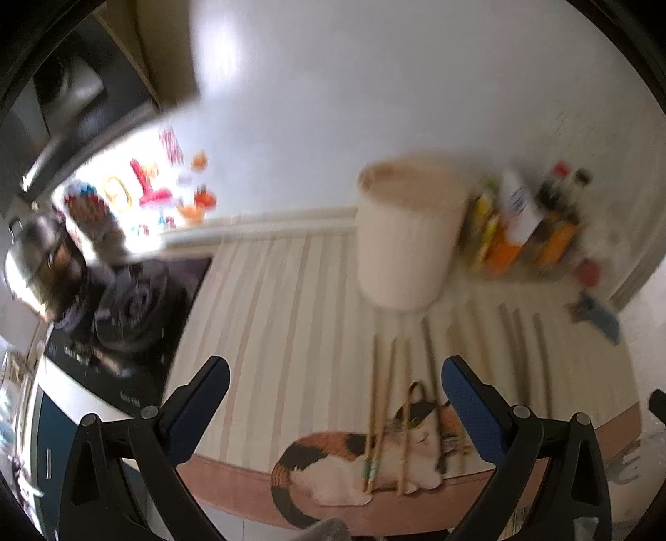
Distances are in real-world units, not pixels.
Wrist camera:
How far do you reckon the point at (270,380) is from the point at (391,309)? 10.1 inches
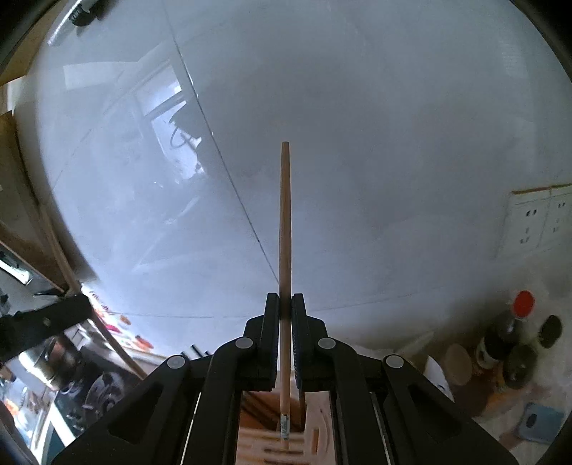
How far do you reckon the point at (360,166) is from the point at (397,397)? 6.4 inches
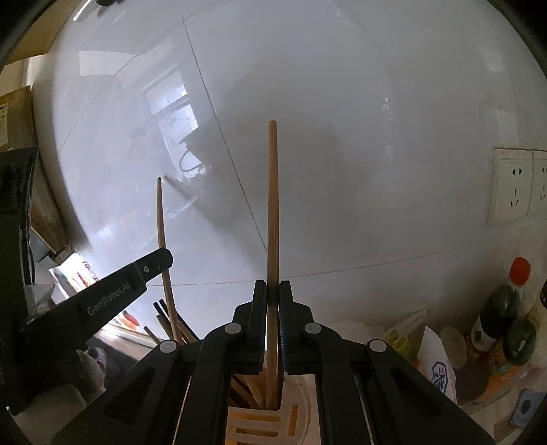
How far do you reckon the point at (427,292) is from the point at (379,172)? 6.9 inches
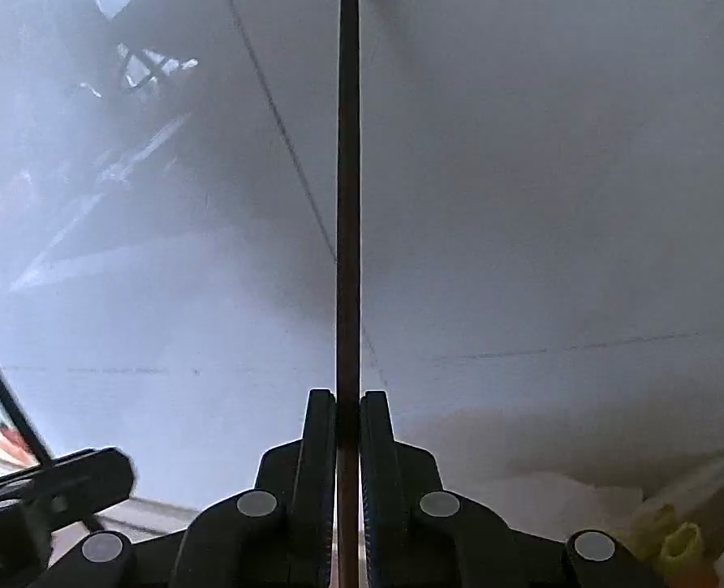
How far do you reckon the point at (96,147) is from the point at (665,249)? 9.0 inches
